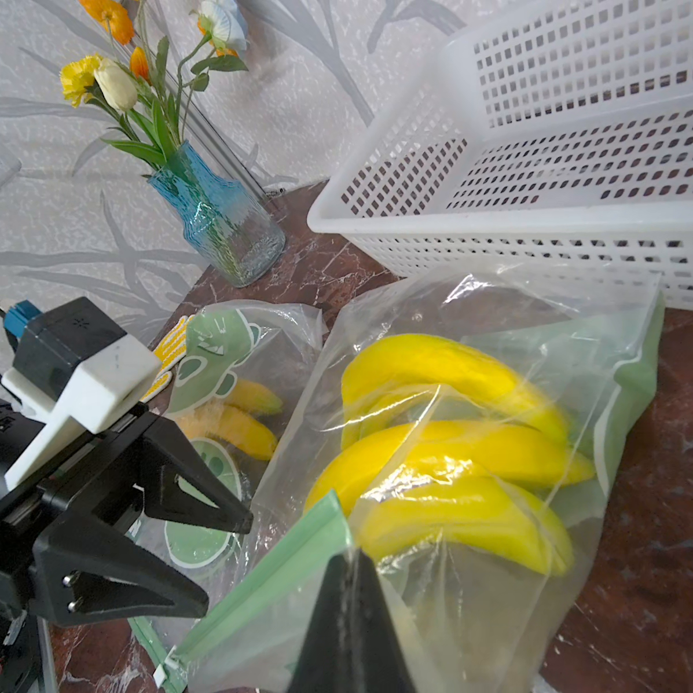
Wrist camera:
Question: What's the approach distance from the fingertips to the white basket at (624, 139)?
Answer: 0.309 m

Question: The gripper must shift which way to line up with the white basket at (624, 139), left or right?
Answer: right

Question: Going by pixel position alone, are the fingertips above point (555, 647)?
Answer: yes

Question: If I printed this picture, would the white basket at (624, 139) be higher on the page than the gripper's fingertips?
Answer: yes

